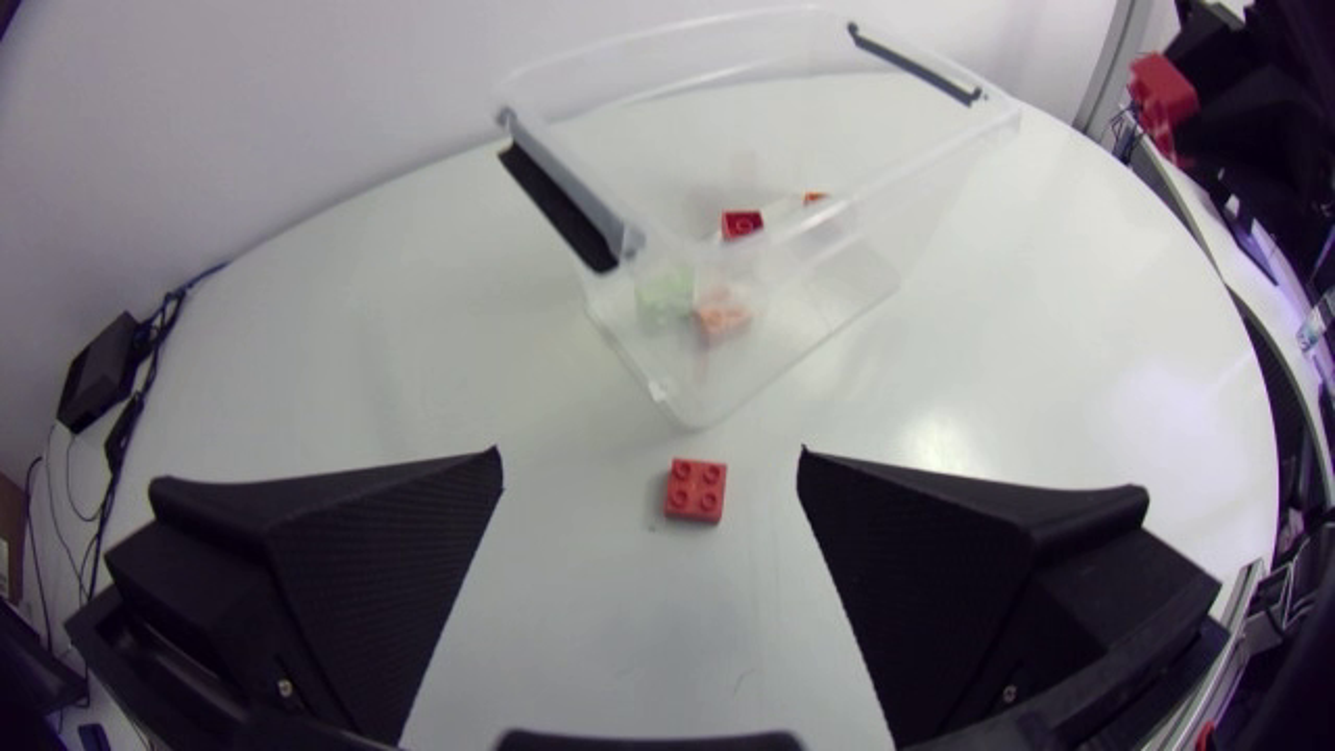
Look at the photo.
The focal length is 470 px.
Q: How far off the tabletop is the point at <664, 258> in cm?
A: 17.4 centimeters
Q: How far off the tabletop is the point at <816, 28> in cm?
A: 16.1 centimeters
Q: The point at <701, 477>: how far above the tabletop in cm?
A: 1.9 centimeters
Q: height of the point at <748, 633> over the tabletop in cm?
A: 0.0 centimeters
